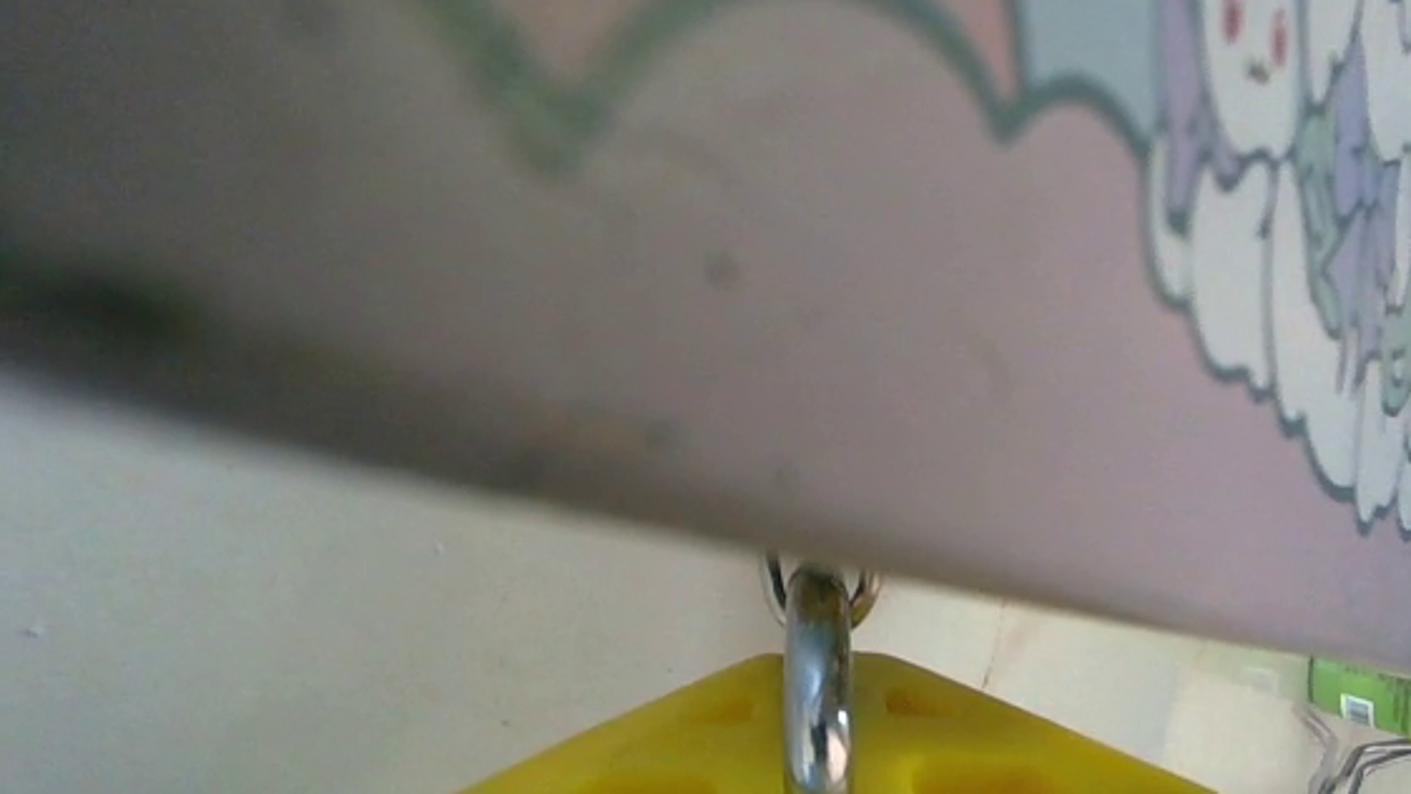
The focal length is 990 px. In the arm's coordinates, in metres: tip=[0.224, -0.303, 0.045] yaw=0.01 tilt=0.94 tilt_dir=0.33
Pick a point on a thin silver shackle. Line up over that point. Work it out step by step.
Thin silver shackle: at (817, 717)
Spot straight below the gripper: (607, 603)
Gap right in the image ≈ -0.023 m, ignoring height (the point only appears right of the landing spot because of the viewpoint)
Gap up in the image ≈ 0.016 m, ignoring height (the point only appears below the landing spot because of the viewpoint)
Image right, in the arm's axes = (cos(yaw), sin(yaw)) = (cos(0.01), sin(0.01)) = (1.000, 0.010)
Image up, in the arm's axes = (-sin(yaw), cos(yaw)) = (-0.010, 1.000)
Move = gap right · image right + gap up · image up = -0.023 · (1.000, 0.010) + 0.016 · (-0.010, 1.000) = (-0.023, 0.016) m
New position = tip + move = (0.224, -0.303) + (-0.023, 0.016) = (0.201, -0.287) m
Length of the move = √((-0.023)² + 0.016²) = 0.028 m
Lined up before the move (within 0.02 m)? 0.028 ≥ 0.02, so no
